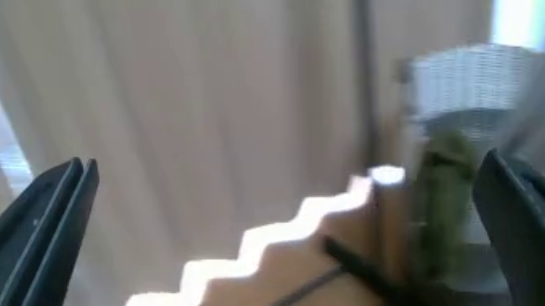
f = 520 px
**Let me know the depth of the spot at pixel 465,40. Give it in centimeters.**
150.7 centimeters

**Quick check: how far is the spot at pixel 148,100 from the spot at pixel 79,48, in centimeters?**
17.0 centimeters

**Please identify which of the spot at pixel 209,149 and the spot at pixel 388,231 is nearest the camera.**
The spot at pixel 209,149

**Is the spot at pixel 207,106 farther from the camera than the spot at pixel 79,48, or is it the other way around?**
The spot at pixel 207,106

